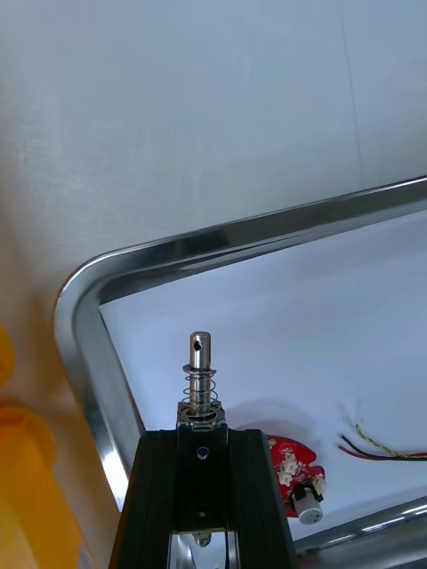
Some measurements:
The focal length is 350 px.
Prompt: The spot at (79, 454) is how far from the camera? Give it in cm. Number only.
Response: 21.5

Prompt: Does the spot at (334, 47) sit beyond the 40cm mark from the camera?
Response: no

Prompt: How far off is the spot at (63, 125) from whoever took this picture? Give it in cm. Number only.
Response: 17.3

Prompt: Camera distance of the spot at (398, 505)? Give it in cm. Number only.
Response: 25.5

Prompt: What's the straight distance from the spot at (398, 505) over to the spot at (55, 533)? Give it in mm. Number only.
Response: 236

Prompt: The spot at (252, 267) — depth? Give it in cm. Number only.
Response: 19.9

